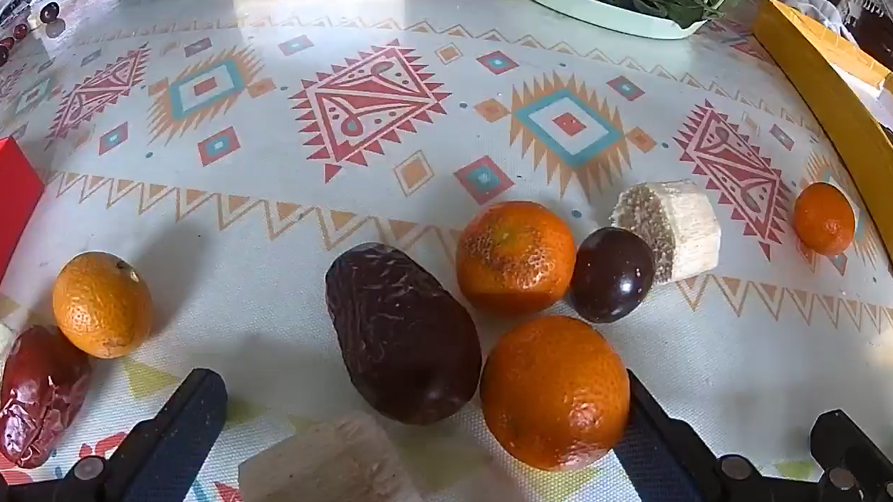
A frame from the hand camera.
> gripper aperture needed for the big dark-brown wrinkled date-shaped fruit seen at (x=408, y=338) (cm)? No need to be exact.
Approx. 3 centimeters
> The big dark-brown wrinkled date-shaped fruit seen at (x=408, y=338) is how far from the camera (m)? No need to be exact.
Approx. 0.10 meters
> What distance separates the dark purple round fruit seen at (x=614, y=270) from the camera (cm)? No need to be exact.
Approx. 11 centimeters
